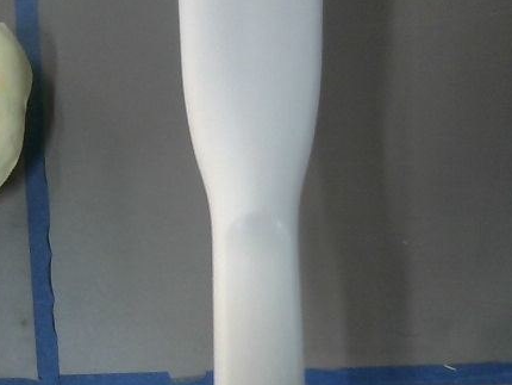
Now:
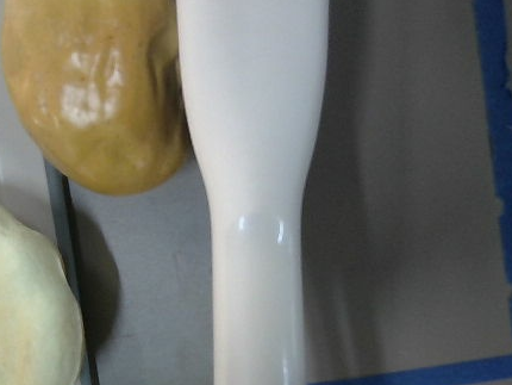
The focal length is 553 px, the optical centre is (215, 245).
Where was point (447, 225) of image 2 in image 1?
out of view
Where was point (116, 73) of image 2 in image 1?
out of view
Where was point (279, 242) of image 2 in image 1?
moved
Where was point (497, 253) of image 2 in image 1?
out of view
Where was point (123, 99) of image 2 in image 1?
out of view
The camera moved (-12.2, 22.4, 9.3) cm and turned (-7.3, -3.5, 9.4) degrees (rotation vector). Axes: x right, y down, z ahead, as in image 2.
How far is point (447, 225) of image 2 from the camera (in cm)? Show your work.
Match in image 1: out of view, so can't triangulate
Depth ≈ 20.4 cm
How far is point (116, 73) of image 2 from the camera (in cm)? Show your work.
Match in image 1: out of view, so can't triangulate
Depth ≈ 14.8 cm
